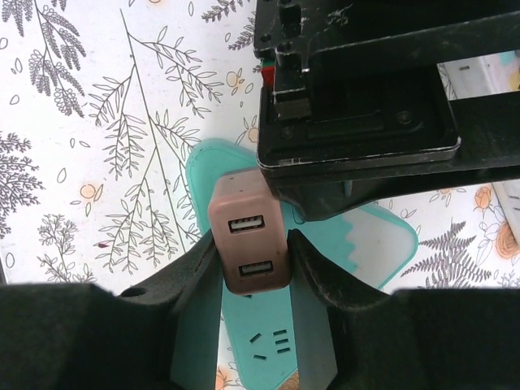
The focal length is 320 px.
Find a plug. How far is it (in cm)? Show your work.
Location: (246, 219)
Edge pixels: (213, 238), (284, 225)
Span in pixels = √((284 - 213)² + (238 - 225)²) = 72 px
Physical span ≈ 2.6 cm
Distance from the camera = focal length × physical span / span in pixels = 320 × 2.6 / 72 = 11.6 cm
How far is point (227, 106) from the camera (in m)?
0.183
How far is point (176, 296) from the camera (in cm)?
7.0
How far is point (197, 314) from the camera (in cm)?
6.3
